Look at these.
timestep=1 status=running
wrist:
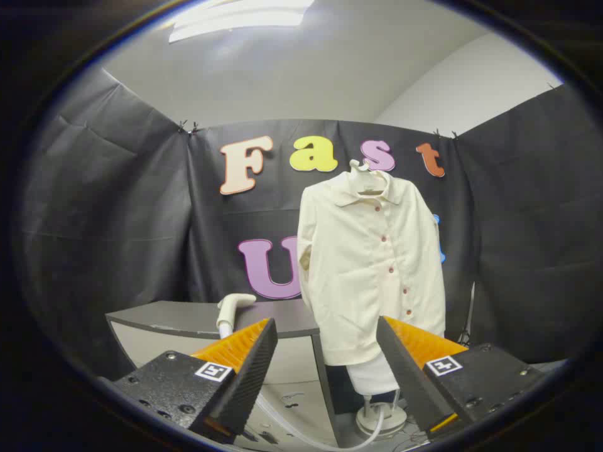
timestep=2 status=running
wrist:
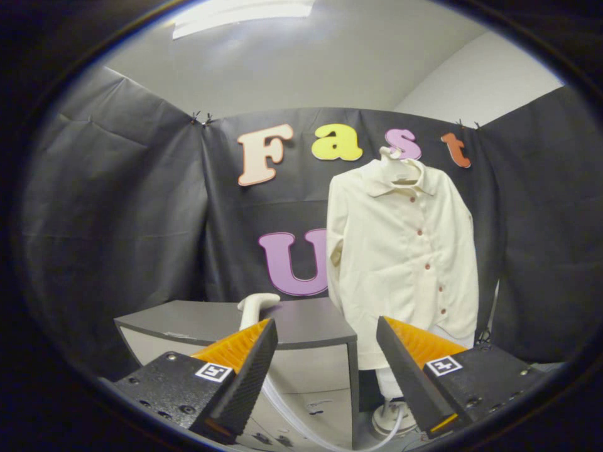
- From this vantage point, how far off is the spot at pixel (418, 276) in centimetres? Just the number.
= 41.9
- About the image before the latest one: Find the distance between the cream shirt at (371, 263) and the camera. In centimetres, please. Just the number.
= 49.9
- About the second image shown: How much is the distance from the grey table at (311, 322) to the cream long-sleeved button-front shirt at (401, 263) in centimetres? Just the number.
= 25.4
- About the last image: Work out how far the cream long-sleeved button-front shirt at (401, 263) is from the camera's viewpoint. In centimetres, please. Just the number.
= 42.9
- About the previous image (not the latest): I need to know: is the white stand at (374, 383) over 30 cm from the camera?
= Yes.
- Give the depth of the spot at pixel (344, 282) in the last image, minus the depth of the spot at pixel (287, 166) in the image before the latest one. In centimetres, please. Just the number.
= -48.1
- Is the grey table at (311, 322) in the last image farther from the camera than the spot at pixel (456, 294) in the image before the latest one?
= No.
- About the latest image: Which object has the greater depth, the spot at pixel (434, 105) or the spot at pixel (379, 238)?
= spot at pixel (434, 105)
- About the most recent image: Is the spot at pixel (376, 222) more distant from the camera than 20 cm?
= Yes.
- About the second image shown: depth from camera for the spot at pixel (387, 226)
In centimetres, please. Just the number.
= 45.7
